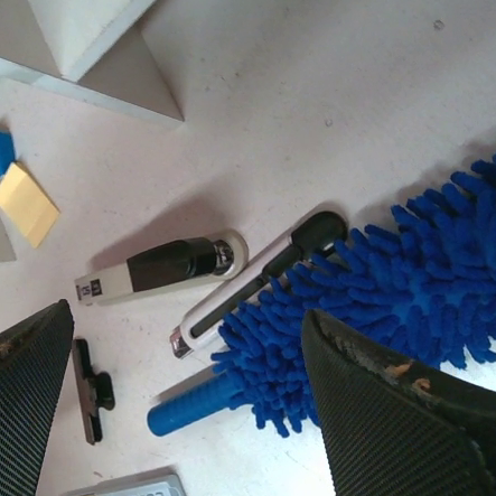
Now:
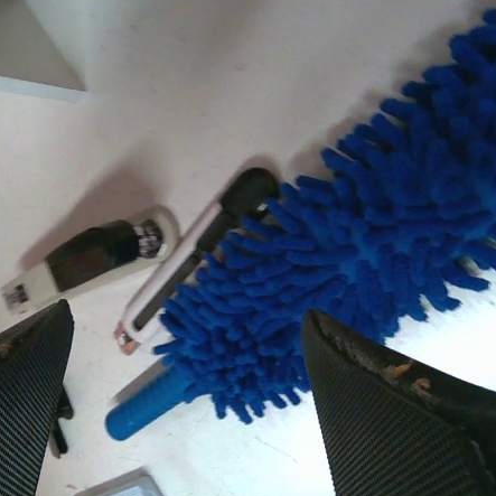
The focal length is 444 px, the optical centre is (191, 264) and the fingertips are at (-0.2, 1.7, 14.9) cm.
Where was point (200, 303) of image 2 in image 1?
[261, 321]
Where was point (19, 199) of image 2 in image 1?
[102, 204]
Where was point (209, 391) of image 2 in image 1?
[255, 401]
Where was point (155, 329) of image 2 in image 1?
[210, 339]
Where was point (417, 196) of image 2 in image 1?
[475, 258]
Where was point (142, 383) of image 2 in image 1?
[189, 386]
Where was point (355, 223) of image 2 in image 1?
[416, 272]
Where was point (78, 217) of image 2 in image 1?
[156, 229]
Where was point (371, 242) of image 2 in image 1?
[426, 291]
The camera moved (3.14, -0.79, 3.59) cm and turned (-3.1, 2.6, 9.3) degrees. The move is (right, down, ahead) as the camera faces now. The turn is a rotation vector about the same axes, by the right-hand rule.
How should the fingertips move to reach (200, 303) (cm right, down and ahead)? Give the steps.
Match in image 1: (261, 321)
Lens distortion: small
Without the rotation = (261, 321) rotated by (3.1, -2.6, -9.3) degrees = (247, 286)
Shift in x = 247 − 200 = 47 px
Pixels from centre = 247 − 191 = 56 px
Depth = (focal length × move right − pixels from centre × move ahead) ÷ shift = (444 × 3.14 − 56 × 3.59) ÷ 47 = (1394.16 − 201.04) ÷ 47 = 1193.12 ÷ 47 = 25.4 cm
Right of the camera = (x − centre x) × depth ÷ focal length = (200 − 191) × 25.4 ÷ 444 = 0.5 cm
Down from the camera = (y − centre y) × depth ÷ focal length = (303 − 264) × 25.4 ÷ 444 = 2.2 cm
From the fingertips = (right, down, depth) − fingertips = (0.5, 2.2, 25.4) − (-0.2, 1.7, 14.9) = (0.7, 0.5, 10.5) cm
Would the fingertips close on that exact spot? no
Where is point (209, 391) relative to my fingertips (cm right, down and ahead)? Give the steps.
Match in image 1: (255, 401)
Lens distortion: small
Without the rotation = (255, 401) rotated by (3.1, -2.6, -9.3) degrees = (253, 364)
Shift in x = 253 − 209 = 44 px
Pixels from centre = 253 − 191 = 62 px
Depth = (focal length × move right − pixels from centre × move ahead) ÷ shift = (444 × 3.14 − 62 × 3.59) ÷ 44 = (1394.16 − 222.58) ÷ 44 = 1171.58 ÷ 44 = 26.6 cm
Right of the camera = (x − centre x) × depth ÷ focal length = (209 − 191) × 26.6 ÷ 444 = 1.1 cm
Down from the camera = (y − centre y) × depth ÷ focal length = (391 − 264) × 26.6 ÷ 444 = 7.6 cm
From the fingertips = (right, down, depth) − fingertips = (1.1, 7.6, 26.6) − (-0.2, 1.7, 14.9) = (1.3, 5.9, 11.7) cm
Would the fingertips close on that exact spot? no
